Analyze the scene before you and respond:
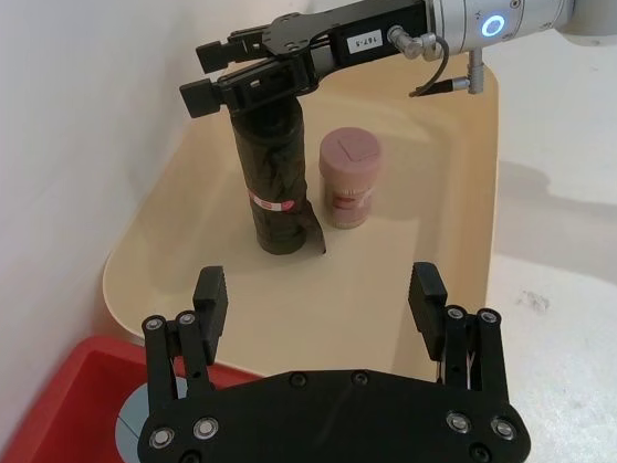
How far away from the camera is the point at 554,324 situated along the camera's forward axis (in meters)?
0.342

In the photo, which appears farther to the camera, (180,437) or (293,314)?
(293,314)

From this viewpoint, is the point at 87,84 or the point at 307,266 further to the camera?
the point at 307,266

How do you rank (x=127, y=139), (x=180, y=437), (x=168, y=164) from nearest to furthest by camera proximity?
(x=180, y=437) < (x=127, y=139) < (x=168, y=164)

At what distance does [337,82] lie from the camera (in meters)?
0.485

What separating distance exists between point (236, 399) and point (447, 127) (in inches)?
16.25

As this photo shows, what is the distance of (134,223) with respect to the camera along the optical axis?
30.7cm

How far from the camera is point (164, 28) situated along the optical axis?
0.284 meters

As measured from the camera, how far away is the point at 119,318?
0.260 m

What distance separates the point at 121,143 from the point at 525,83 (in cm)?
46.6

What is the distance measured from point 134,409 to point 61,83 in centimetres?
16.9

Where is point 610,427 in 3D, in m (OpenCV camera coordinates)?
(0.208, 0.135, 0.297)

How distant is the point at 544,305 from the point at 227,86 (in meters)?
0.298

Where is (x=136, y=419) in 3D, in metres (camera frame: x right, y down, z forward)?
(-0.086, 0.094, 0.216)

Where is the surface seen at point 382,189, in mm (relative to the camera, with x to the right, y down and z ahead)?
(70, -40, 414)

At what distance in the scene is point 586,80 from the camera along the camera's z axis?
522mm

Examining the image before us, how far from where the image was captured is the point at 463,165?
42.0cm

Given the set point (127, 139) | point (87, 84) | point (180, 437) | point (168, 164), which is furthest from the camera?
point (168, 164)

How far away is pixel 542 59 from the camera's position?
545 millimetres

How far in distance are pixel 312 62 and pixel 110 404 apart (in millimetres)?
241

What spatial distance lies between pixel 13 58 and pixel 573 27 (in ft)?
0.962

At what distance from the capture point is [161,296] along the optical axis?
1.098ft

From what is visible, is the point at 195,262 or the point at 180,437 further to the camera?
the point at 195,262
